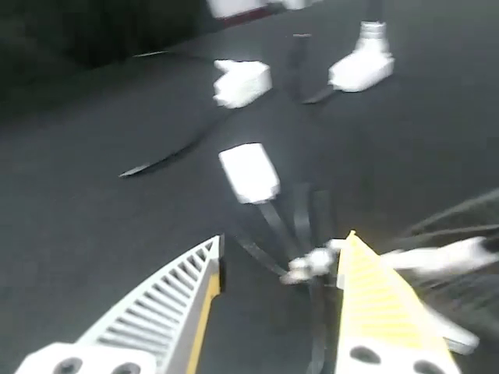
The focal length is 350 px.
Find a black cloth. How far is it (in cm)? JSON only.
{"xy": [404, 148], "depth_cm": 30.0}
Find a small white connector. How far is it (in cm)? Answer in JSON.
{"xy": [245, 81], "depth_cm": 35.0}
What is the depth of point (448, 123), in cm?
30.9
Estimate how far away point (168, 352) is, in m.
0.079
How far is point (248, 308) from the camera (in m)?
0.242
